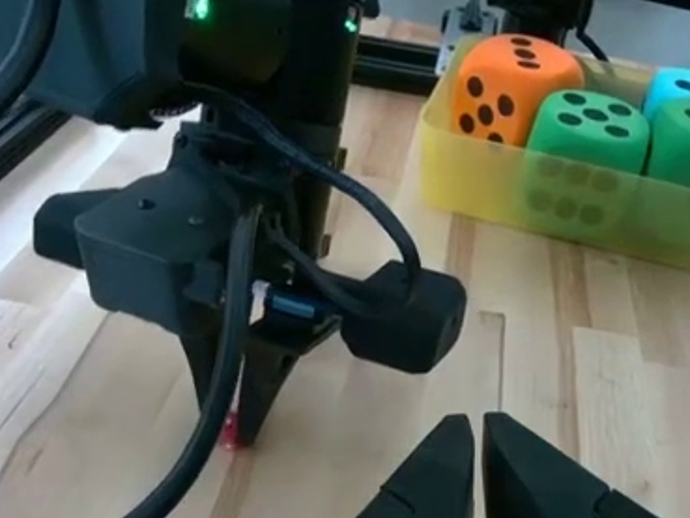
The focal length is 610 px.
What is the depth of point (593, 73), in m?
0.529
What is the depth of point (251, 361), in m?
0.268
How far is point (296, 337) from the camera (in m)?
0.253
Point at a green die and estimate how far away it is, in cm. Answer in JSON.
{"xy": [591, 133], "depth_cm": 40.2}
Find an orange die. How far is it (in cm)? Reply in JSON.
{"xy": [517, 68], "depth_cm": 45.8}
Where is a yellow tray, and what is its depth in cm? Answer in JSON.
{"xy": [687, 229], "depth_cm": 41.9}
